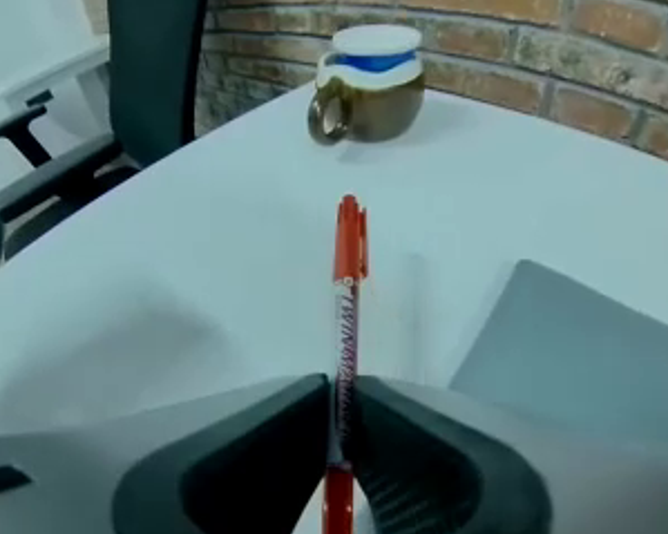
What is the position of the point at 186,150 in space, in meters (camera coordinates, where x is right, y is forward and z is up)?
(-0.155, 0.322, 0.117)

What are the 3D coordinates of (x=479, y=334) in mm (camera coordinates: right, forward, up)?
(73, 165, -36)

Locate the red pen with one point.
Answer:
(345, 302)

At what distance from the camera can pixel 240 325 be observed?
187 mm

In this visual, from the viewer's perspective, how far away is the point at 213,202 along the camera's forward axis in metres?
0.261

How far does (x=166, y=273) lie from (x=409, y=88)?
9.24 inches

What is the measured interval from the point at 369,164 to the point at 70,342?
0.253 metres

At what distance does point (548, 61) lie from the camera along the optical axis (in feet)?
1.071

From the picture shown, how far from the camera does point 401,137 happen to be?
0.958 feet

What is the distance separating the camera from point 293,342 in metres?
0.176

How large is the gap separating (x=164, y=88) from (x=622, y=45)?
0.782m

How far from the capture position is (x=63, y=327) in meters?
0.194

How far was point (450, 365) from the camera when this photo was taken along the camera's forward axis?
0.517 ft

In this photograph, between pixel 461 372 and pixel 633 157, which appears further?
pixel 633 157

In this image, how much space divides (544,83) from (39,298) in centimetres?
57.5

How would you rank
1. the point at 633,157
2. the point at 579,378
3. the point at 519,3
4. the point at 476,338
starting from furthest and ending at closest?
the point at 519,3
the point at 633,157
the point at 476,338
the point at 579,378

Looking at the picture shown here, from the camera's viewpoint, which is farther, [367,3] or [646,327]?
[367,3]

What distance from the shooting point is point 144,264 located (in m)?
0.223
